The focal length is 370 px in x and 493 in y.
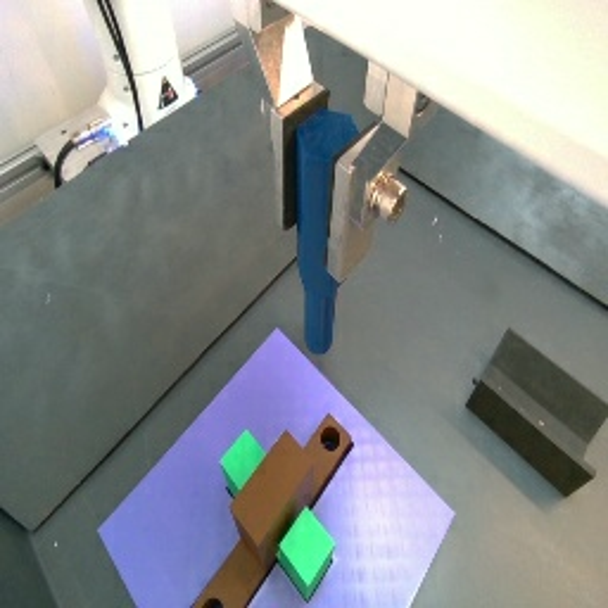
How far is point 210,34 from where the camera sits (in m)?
0.93

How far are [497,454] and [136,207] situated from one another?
18.16 inches

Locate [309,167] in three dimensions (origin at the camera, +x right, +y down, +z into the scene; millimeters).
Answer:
(5, -36, 130)

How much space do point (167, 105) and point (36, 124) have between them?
15.61 inches

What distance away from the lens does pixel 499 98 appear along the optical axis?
0.07 metres

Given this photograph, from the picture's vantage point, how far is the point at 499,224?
57.0 centimetres

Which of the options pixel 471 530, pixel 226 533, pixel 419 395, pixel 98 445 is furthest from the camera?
pixel 419 395

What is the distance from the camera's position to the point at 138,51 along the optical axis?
502 mm

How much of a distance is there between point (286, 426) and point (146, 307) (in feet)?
0.64

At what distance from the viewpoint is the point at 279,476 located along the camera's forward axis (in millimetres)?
273

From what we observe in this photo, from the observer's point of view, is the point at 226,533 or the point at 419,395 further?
the point at 419,395

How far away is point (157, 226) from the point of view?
440mm

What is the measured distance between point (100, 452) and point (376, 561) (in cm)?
30.2

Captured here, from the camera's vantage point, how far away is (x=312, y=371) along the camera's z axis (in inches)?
15.95

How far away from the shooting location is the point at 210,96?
475mm

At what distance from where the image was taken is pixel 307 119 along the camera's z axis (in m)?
0.14

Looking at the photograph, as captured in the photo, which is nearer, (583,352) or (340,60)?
(583,352)

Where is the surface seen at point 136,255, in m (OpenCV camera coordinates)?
(-0.184, -0.044, 0.427)

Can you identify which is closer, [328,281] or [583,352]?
[328,281]

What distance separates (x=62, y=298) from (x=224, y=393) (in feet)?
0.61

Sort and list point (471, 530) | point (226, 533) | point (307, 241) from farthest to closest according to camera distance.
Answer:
point (471, 530)
point (226, 533)
point (307, 241)

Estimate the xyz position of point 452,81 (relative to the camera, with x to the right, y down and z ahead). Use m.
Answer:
(0.029, -0.032, 0.069)

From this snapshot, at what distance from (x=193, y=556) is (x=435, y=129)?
57.0cm
